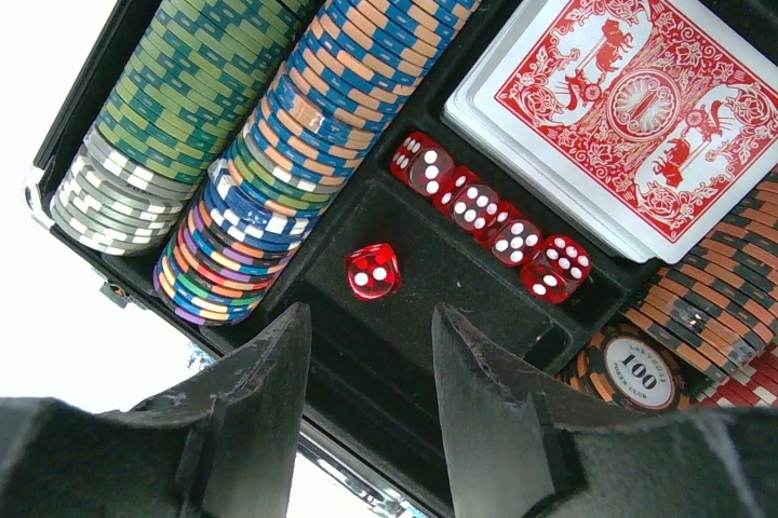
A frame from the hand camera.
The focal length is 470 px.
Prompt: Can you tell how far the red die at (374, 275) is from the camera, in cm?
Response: 17.3 cm

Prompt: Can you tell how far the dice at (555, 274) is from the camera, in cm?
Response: 15.8 cm

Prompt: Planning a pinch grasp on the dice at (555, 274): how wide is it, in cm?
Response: 2.4 cm

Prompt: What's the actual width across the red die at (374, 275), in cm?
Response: 2.0 cm

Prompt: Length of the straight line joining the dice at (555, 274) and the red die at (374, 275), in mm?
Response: 63 mm

